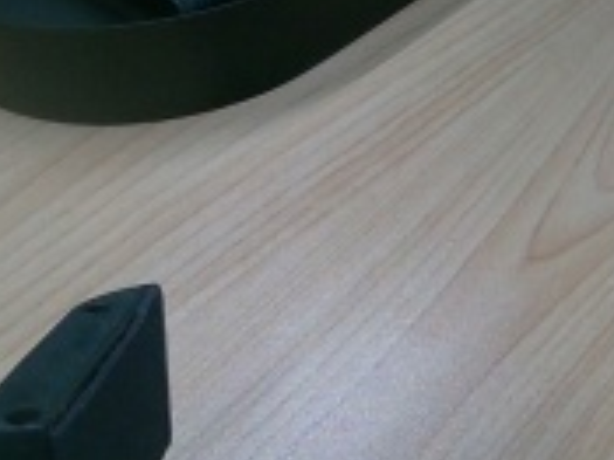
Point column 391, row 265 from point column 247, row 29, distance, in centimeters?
8.1 centimetres

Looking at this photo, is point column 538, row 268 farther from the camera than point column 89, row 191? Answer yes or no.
no

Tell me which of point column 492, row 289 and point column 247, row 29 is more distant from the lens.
point column 247, row 29

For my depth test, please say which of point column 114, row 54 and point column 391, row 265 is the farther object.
point column 114, row 54

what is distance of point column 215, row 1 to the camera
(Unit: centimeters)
23.5 centimetres

